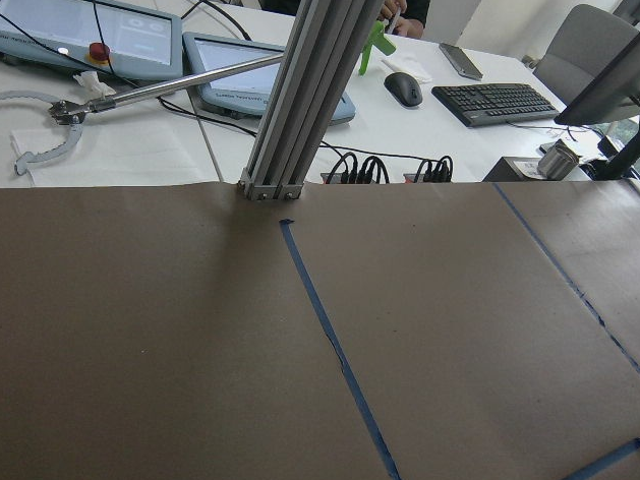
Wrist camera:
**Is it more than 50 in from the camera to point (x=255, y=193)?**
No

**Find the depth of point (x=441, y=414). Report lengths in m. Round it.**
Approximately 0.44 m

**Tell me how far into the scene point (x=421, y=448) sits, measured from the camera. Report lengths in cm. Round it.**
Approximately 41 cm

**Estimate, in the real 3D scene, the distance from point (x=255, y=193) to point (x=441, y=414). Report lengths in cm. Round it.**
Approximately 30 cm

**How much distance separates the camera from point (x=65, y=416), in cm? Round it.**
Approximately 33 cm

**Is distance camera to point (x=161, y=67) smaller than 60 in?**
Yes

